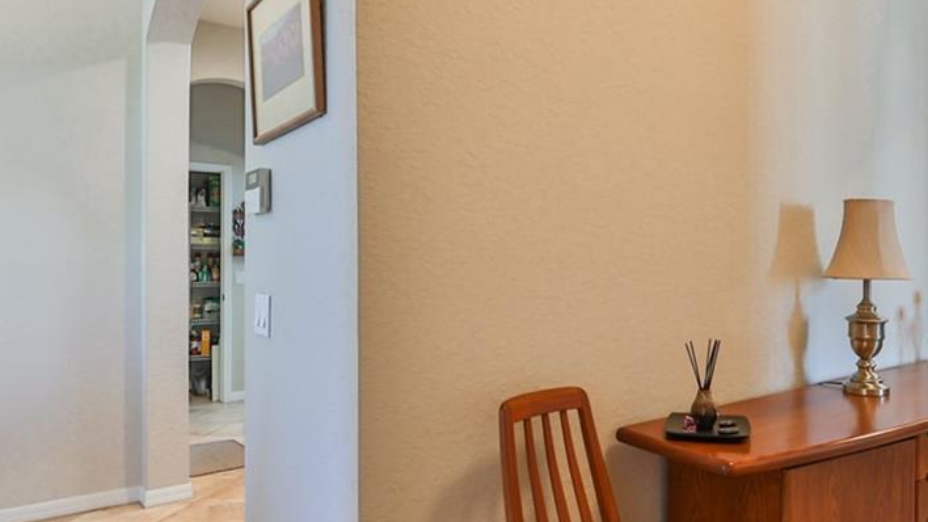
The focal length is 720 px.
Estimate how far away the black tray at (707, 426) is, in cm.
182.2
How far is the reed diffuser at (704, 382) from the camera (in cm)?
182.1
